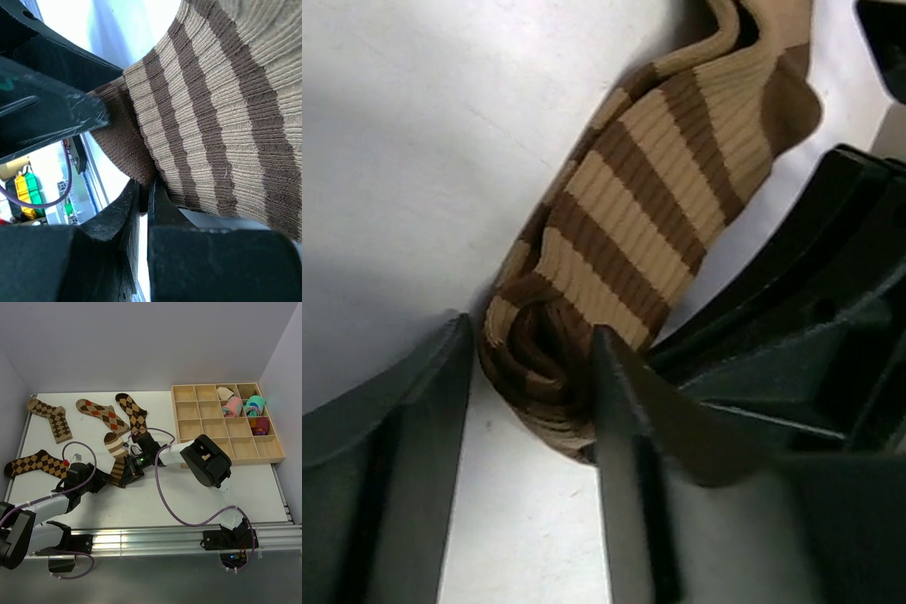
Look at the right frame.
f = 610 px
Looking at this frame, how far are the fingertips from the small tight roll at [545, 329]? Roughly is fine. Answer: About 1 centimetre.
